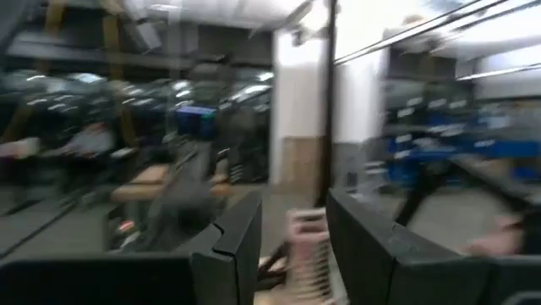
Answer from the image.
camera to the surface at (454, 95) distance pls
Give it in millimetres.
4572 mm

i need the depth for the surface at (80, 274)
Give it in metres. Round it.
0.03 m

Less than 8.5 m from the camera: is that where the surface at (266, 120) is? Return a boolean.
True

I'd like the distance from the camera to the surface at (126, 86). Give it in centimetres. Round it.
421 cm

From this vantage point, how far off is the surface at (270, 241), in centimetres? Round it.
290 cm

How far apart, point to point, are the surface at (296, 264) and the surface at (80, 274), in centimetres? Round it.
71 cm

